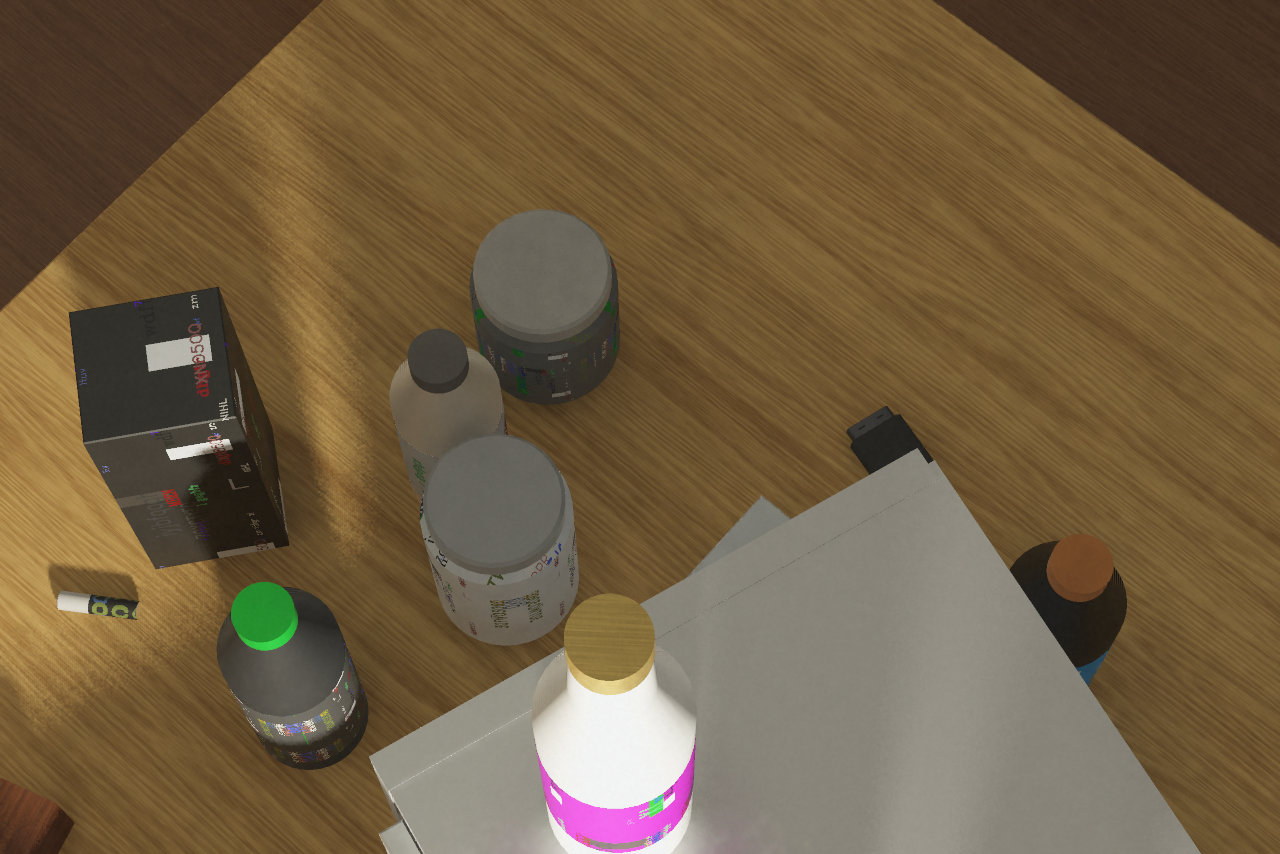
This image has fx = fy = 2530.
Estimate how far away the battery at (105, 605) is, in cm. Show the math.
Real size ≈ 4.6 cm
Edges: (57, 599), (140, 610)
Size in the image = sqrt((140 - 57)^2 + (610 - 599)^2) = 84 px
Depth = focal length * real size / size in the image = 2530 * 4.6 / 84 = 138.5 cm
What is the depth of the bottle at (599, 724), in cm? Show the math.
Real size ≈ 5.8 cm
Edges: (532, 724), (695, 724)
Size in the image = 695 - 532 = 163 px
Depth = focal length * real size / size in the image = 2530 * 5.8 / 163 = 90.0 cm
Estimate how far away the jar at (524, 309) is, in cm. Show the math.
Real size ≈ 7.9 cm
Edges: (474, 317), (618, 296)
Size in the image = sqrt((618 - 474)^2 + (317 - 296)^2) = 146 px
Depth = focal length * real size / size in the image = 2530 * 7.9 / 146 = 136.9 cm
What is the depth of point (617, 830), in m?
0.962
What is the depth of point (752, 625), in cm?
107.5
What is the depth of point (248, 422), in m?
1.284
